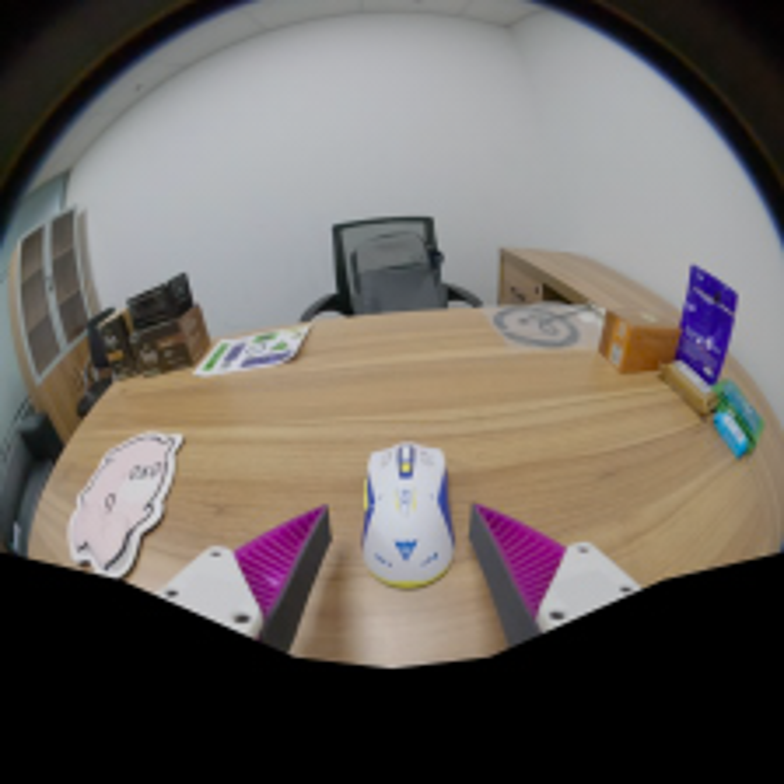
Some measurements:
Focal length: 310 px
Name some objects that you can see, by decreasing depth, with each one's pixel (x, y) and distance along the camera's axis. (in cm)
- black mesh office chair: [383, 264]; 106.3 cm
- sticker sheet: [264, 348]; 49.9 cm
- sticker sheet: [547, 323]; 49.2 cm
- brown box: [176, 344]; 45.4 cm
- brown box: [635, 341]; 32.7 cm
- white computer mouse: [407, 540]; 18.0 cm

